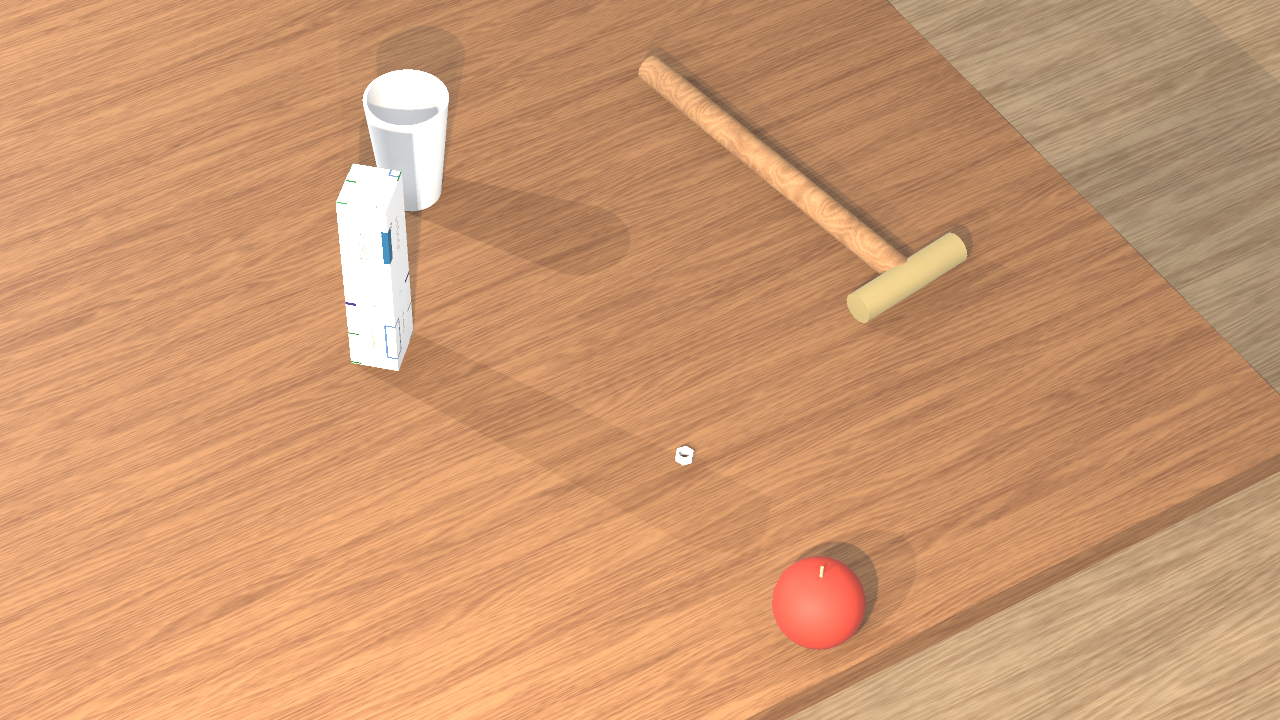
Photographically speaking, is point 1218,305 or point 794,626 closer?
point 794,626

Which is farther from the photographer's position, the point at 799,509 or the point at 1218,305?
the point at 1218,305

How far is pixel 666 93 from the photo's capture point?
250.4cm

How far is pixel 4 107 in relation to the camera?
98.73 inches

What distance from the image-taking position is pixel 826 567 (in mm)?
2097

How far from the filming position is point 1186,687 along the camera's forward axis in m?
2.89

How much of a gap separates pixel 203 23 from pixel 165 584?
0.63 metres

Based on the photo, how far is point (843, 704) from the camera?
287.1 centimetres

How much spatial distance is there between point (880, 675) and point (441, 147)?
81.4 cm

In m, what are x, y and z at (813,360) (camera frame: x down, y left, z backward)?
(0.000, -0.139, -2.317)

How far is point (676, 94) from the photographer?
98.27 inches

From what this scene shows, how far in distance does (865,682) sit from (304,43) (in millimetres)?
862

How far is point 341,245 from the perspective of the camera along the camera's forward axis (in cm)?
221.1

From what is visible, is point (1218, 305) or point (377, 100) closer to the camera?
point (377, 100)

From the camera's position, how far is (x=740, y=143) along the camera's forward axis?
8.048 feet

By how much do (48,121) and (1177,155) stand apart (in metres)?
1.46

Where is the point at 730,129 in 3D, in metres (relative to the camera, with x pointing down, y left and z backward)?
(-0.196, -0.077, -2.462)
